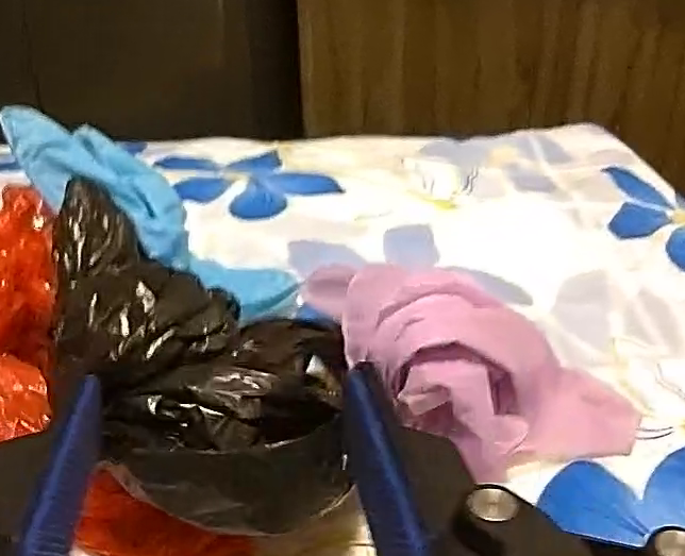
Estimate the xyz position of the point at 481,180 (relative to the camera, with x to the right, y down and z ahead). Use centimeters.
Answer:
(8.0, -5.4, 36.1)

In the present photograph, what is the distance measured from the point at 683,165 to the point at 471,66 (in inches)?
11.49

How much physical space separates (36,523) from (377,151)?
1.130 feet

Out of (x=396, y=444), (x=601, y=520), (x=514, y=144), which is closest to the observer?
(x=396, y=444)

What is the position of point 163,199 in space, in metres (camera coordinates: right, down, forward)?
(-0.062, -0.027, 0.217)

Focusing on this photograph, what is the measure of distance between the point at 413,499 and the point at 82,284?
9.0cm

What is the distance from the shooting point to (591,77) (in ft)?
2.294

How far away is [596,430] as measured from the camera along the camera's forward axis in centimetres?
18.7

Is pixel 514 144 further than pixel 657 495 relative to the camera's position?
Yes

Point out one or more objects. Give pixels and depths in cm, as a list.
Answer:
- crumpled black bag (220, 399): 11.8 cm

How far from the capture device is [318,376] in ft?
0.423

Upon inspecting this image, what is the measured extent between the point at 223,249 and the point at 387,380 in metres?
0.138

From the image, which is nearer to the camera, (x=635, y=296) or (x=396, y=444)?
(x=396, y=444)

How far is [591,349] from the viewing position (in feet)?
0.773

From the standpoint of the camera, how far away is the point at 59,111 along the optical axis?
0.885 metres

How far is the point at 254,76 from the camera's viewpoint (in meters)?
0.789

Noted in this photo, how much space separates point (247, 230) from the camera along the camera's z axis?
0.924 ft

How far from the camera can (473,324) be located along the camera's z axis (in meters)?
0.155
